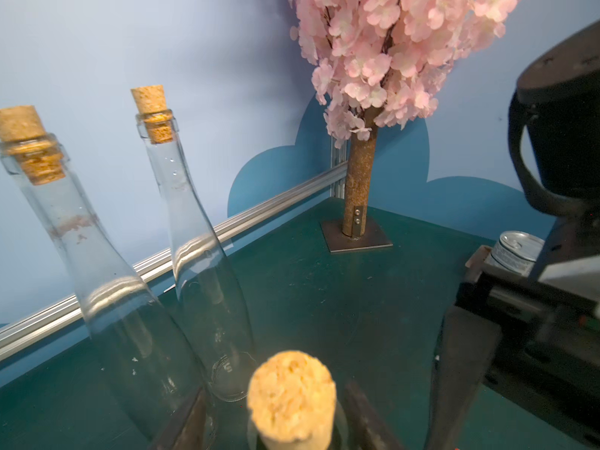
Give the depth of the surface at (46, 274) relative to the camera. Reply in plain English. Estimated at 35.6 centimeters.
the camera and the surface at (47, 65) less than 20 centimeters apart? no
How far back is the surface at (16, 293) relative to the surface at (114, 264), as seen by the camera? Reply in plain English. My estimate is 17.0 centimeters.
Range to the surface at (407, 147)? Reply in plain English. 71.1 centimeters or so.
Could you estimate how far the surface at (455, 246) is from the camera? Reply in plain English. Looks like 59.9 centimeters.
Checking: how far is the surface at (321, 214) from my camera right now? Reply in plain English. Maybe 74.2 centimeters.
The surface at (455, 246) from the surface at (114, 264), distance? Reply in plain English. Looks like 64.4 centimeters.
